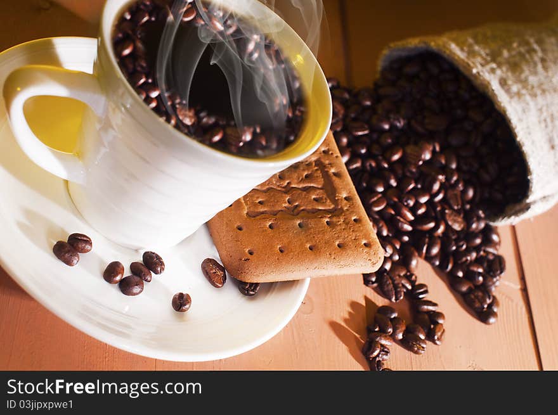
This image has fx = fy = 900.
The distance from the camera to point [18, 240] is thirty-one centimetres.
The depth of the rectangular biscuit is thirty-six centimetres.
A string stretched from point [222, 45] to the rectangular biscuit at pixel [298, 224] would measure eight centimetres.
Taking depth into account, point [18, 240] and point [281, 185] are eleven centimetres apart.
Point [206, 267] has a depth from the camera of thirty-four centimetres.
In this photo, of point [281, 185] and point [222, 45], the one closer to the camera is point [222, 45].
